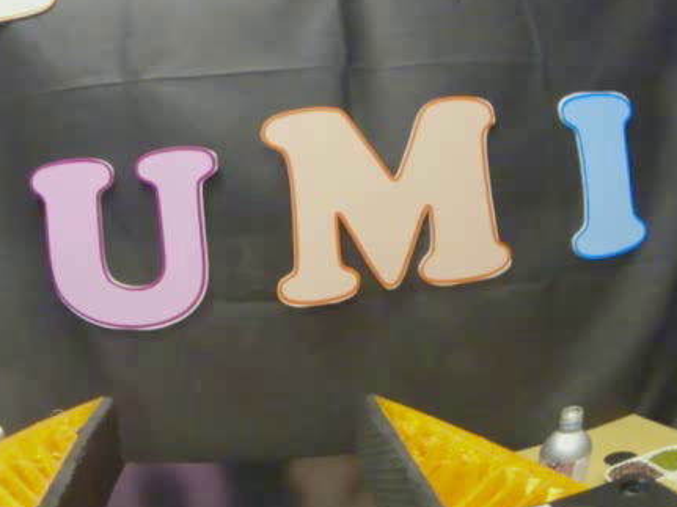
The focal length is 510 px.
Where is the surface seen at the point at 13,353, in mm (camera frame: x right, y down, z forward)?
(-494, 197, 675)

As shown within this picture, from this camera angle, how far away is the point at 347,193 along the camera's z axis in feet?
2.308

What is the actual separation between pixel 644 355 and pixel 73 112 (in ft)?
3.456

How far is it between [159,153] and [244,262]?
21.5 cm

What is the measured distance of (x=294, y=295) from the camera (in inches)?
27.75

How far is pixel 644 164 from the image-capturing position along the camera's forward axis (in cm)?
75.7

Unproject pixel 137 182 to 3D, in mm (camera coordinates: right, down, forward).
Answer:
(-283, -113, 683)

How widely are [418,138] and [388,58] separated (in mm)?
145

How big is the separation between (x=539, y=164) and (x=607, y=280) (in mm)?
245

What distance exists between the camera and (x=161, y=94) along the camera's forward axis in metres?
0.679

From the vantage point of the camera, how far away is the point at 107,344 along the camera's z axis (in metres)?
0.686

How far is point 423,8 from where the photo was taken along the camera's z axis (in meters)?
0.706

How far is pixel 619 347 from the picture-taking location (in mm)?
771

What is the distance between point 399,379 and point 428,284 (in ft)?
0.528

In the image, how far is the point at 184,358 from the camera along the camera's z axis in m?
0.697

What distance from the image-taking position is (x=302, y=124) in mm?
693

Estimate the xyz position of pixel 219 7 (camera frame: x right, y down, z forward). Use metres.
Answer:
(-0.170, -0.428, 0.680)

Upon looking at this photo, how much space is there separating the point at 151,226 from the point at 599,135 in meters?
0.716
